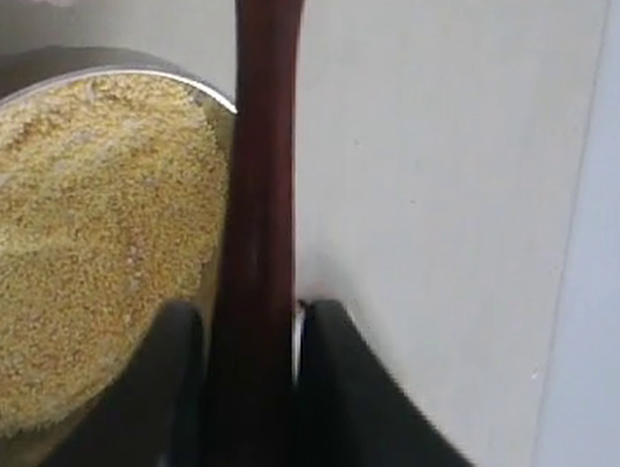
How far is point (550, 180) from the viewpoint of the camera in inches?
21.89

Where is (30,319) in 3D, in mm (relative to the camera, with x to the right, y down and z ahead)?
(-85, 26, 258)

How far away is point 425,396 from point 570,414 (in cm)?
20.1

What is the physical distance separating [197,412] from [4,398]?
18.2 centimetres

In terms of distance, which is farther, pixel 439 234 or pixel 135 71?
pixel 439 234

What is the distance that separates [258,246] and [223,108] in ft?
0.513

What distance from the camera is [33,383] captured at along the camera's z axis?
0.264 m

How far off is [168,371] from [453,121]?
371mm

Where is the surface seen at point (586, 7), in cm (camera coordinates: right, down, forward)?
(16.0, -13.1, 49.5)

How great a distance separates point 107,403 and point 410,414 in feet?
0.102

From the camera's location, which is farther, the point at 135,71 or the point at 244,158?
the point at 135,71

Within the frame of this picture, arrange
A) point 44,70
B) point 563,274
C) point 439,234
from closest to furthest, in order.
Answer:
1. point 44,70
2. point 439,234
3. point 563,274

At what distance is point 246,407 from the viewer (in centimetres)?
10.3

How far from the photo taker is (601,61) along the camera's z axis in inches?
20.92

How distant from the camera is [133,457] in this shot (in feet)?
0.262

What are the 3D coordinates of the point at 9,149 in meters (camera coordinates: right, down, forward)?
(-0.081, -0.022, 0.225)

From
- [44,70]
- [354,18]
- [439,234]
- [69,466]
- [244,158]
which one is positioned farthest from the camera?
[439,234]

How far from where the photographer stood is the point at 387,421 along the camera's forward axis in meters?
0.089

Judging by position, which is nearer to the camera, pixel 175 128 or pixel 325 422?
pixel 325 422

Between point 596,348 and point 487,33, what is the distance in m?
0.303

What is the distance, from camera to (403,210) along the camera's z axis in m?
0.449

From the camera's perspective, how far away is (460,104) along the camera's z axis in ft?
1.458

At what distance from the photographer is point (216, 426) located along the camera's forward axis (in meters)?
0.103
